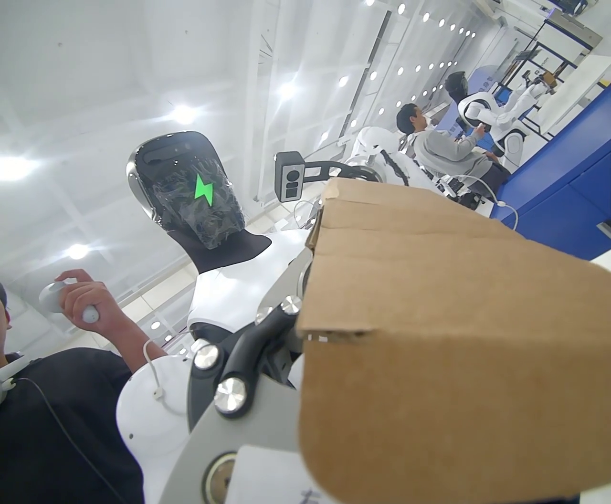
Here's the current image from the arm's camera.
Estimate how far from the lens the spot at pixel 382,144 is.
34.8 cm
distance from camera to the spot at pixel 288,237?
46.2 cm
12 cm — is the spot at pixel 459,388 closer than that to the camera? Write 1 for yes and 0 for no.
1
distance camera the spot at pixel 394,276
7.2 cm
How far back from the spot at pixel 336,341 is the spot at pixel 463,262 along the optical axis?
2.3 cm
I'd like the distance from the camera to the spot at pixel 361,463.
4.6 cm
